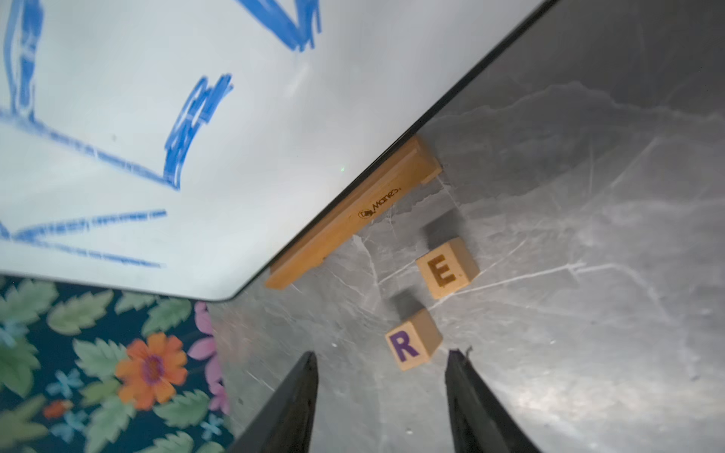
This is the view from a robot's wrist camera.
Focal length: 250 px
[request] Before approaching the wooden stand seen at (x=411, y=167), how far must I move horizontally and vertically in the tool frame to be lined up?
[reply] Go 2.4 cm right and 4.6 cm up.
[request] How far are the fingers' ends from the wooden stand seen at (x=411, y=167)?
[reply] Looks like 10.5 cm.
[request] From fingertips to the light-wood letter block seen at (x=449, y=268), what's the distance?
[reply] 9.1 cm in a straight line.
